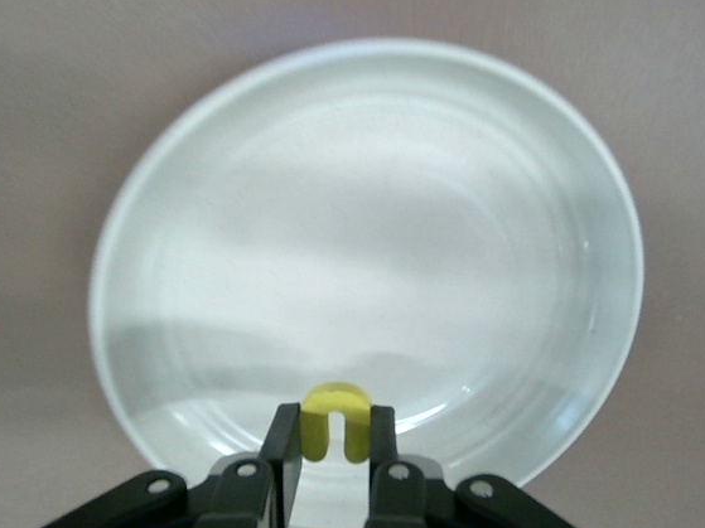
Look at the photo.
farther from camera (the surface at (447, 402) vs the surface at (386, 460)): surface at (447, 402)
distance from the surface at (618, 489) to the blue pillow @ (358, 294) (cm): Can't see any blue pillow.
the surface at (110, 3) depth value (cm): 15
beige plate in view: Yes.
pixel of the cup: Not in view.
